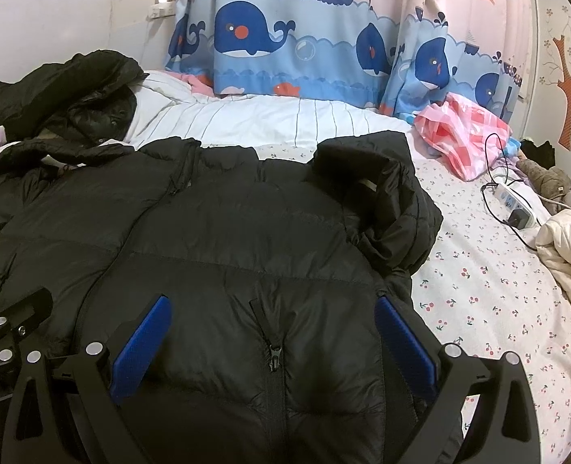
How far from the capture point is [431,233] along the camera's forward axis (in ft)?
0.819

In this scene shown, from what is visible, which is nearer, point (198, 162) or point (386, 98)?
point (198, 162)

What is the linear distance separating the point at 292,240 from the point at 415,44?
87.8cm

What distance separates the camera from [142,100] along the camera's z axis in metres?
0.570

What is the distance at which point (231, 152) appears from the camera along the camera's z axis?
45.3 cm

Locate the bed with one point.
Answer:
(487, 307)

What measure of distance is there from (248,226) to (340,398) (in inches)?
7.51

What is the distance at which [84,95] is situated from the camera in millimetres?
408

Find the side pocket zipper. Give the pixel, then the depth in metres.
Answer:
[274,351], 0.168 metres

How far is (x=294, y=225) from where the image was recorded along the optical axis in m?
0.283

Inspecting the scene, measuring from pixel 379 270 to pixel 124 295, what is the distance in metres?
0.251

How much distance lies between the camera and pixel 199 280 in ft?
0.636

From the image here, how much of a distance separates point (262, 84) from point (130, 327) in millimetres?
898

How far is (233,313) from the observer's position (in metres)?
0.178

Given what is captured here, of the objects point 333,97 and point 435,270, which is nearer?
point 435,270

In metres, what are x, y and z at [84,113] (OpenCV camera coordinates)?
(-0.517, -0.306, 0.424)

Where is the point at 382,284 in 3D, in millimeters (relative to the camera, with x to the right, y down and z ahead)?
(102, 55, 241)

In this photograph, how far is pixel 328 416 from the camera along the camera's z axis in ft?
0.452

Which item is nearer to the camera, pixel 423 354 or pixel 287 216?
pixel 423 354
